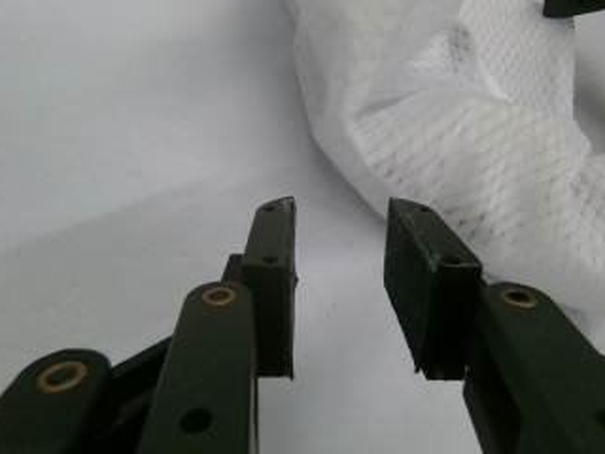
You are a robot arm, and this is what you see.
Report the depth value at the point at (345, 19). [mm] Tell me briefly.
Roughly 152 millimetres from the viewpoint.
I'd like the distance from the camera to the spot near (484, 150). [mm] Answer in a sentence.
Its depth is about 162 millimetres.
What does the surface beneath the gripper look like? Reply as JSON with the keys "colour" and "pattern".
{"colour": "white or pale grey", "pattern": "plain"}
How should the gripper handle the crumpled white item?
Pinch a loose fold gently and lift slowly so the thin material doesn't snag or tear.
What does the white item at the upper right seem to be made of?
Thin mesh-like fabric
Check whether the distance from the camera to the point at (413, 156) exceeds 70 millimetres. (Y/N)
Y
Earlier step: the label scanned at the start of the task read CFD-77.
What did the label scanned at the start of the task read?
CFD-77
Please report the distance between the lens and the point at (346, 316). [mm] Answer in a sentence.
It's about 152 millimetres away.
